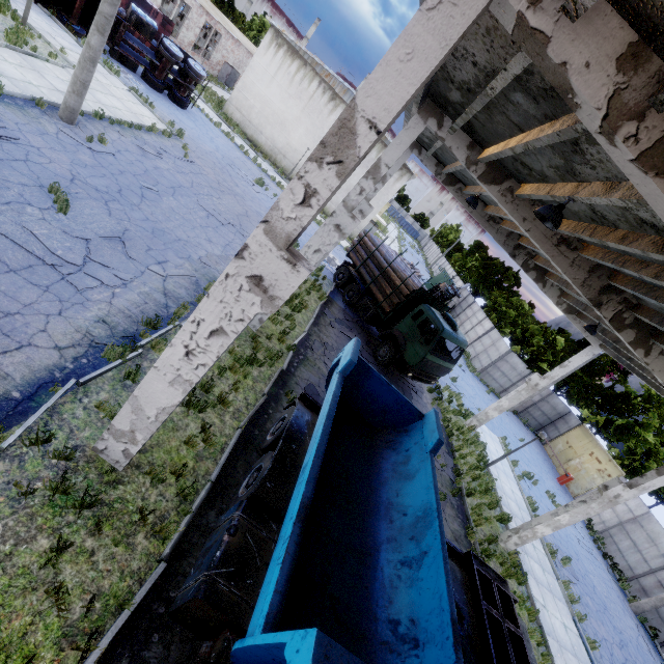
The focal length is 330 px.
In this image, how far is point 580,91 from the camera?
271 cm

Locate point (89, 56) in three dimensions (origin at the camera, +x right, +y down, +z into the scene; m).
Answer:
(-7.73, -8.79, 10.59)

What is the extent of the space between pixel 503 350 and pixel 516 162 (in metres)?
26.3

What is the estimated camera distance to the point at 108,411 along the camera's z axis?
5863mm

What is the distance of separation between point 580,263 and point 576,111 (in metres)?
7.05

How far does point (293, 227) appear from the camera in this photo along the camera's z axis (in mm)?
3523

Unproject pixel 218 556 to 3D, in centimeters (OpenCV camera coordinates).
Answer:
(-151, 298, 440)

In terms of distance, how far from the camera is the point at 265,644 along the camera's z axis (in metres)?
2.69

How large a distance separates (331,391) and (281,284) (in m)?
3.01

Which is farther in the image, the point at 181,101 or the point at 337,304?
the point at 181,101

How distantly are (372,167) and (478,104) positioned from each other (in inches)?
143

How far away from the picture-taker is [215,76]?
4156 cm

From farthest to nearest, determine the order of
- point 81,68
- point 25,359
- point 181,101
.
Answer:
point 181,101, point 81,68, point 25,359

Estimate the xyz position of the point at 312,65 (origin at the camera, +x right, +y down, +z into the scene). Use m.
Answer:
(-1.58, -21.96, 27.39)

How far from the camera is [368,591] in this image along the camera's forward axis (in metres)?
5.11

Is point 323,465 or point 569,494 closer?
point 323,465

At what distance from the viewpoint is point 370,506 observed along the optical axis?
255 inches

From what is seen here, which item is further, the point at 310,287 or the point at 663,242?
the point at 310,287

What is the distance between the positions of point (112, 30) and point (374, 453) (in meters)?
26.2

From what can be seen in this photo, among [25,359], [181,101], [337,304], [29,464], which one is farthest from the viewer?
[181,101]

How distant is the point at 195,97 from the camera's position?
2761cm

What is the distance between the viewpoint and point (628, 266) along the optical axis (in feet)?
22.1

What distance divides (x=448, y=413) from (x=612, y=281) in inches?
456
